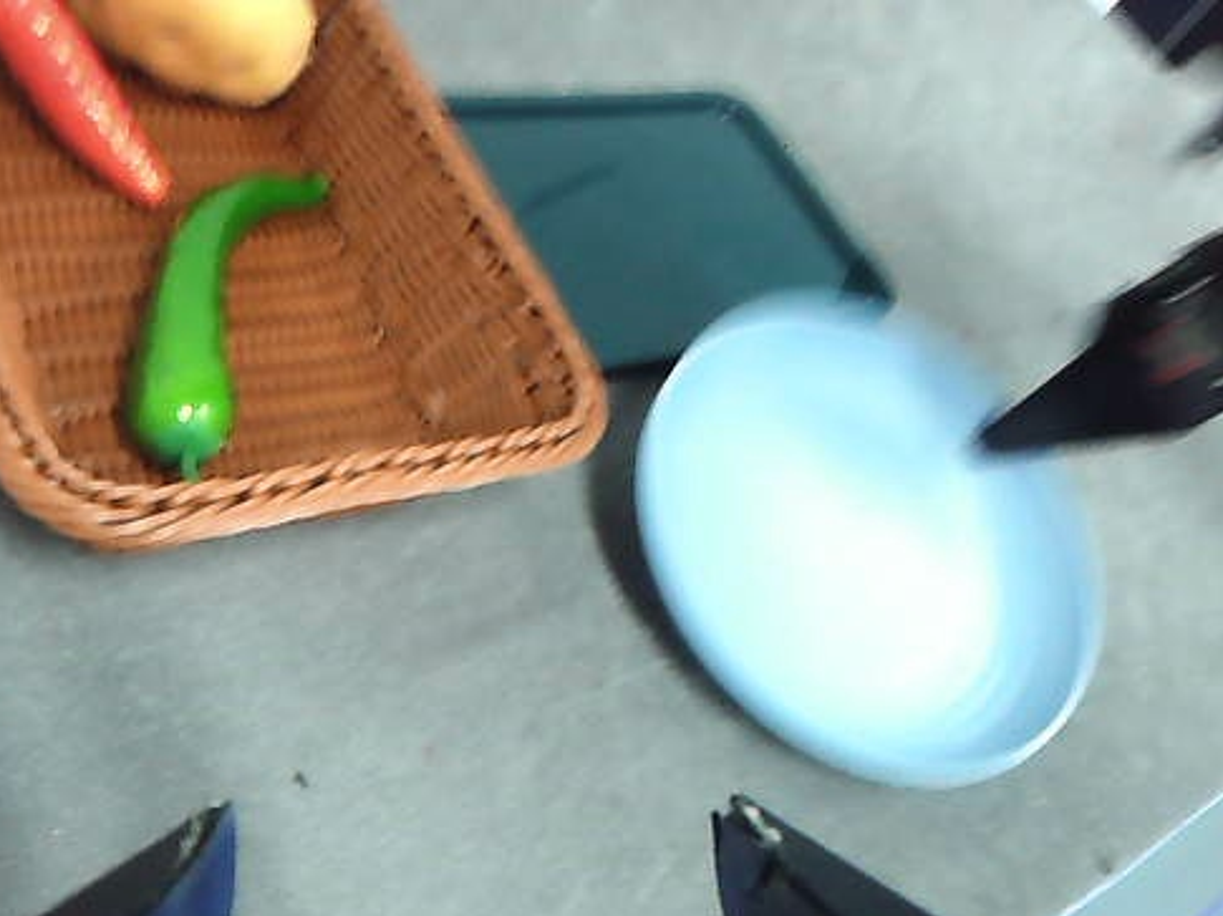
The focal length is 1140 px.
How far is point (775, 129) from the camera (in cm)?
62.6
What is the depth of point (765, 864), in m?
0.113
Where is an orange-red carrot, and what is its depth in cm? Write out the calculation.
Position in the image: (69, 97)
Edges: (40, 117), (107, 71)
Size in pixels = √((107 - 40)² + (117 - 71)²) = 81 px
True size ≈ 2.7 cm
Depth = focal length · true size / size in pixels = 1140 · 2.7 / 81 = 38.0 cm
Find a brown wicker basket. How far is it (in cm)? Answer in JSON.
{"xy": [487, 458], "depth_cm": 34.5}
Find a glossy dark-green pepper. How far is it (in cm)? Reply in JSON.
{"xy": [190, 352], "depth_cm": 34.5}
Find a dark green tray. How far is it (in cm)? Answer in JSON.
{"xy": [661, 213], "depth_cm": 54.3}
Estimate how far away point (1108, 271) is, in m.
0.696
